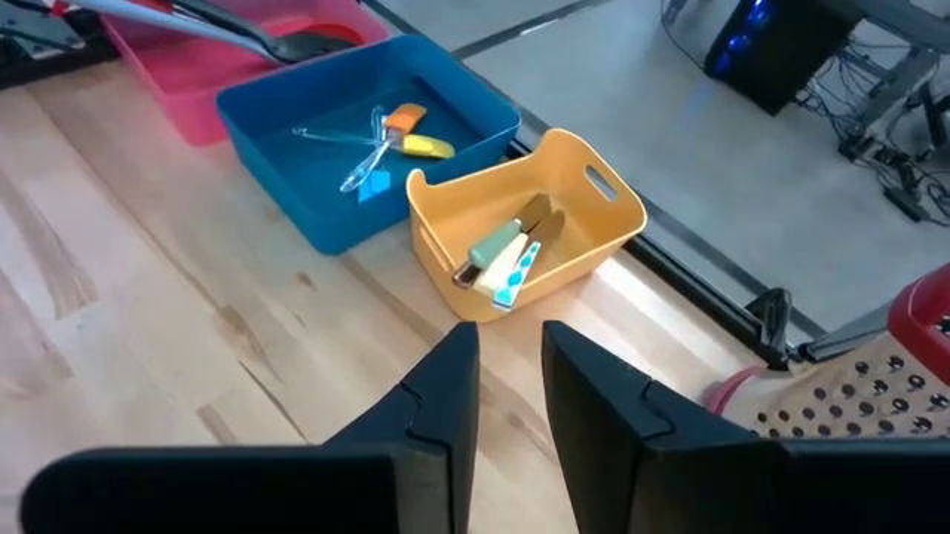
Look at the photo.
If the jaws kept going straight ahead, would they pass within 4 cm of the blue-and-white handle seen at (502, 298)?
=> no
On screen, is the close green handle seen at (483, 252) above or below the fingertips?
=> In the picture, the close green handle seen at (483, 252) is above the fingertips.
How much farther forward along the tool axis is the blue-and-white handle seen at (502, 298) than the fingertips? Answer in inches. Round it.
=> Looks like 8 in.
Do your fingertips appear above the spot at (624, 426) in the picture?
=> Yes.
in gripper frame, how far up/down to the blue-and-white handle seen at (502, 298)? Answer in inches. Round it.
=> You'd move 3 in down.
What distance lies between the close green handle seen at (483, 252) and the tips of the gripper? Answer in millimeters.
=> Looks like 251 mm.
